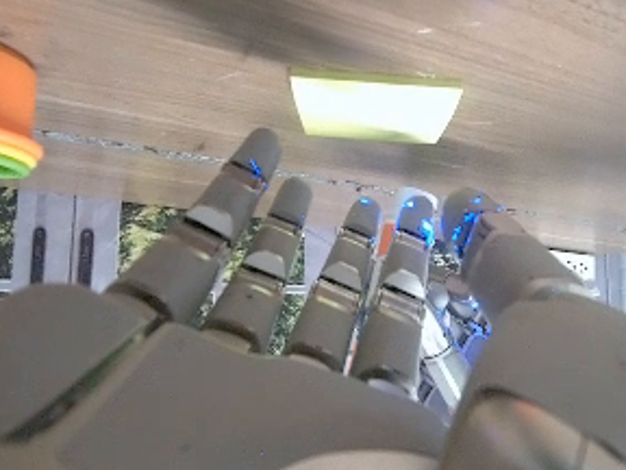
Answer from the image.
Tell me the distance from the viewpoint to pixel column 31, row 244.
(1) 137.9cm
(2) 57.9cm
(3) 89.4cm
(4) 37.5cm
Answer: (2)
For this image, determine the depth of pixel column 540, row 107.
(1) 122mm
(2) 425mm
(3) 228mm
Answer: (3)
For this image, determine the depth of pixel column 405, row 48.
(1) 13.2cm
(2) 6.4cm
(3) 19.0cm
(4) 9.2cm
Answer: (3)
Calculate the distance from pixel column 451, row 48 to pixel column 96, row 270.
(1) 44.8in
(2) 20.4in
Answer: (2)
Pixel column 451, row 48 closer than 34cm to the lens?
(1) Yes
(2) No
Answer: (1)
